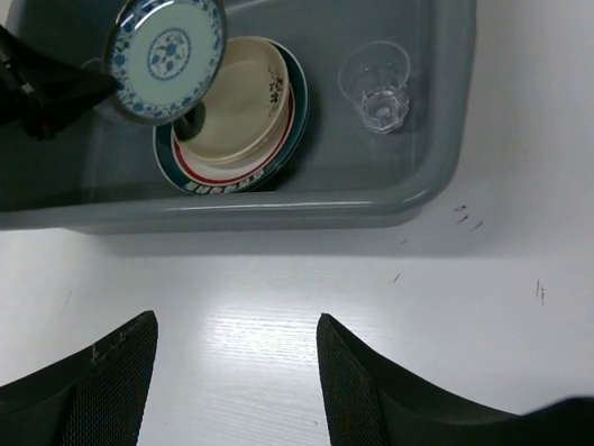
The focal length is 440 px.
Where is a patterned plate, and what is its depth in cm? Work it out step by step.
Position in the image: (166, 44)
Edges: (104, 62), (220, 62)
Apparent span = 220 - 104 = 116 px
True span: about 12.3 cm
Distance from the camera = focal length * true span / apparent span = 440 * 12.3 / 116 = 46.7 cm
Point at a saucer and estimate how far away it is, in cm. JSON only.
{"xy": [193, 176], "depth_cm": 52.1}
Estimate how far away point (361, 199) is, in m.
0.30
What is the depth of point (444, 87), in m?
0.29
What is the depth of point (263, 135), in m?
0.47
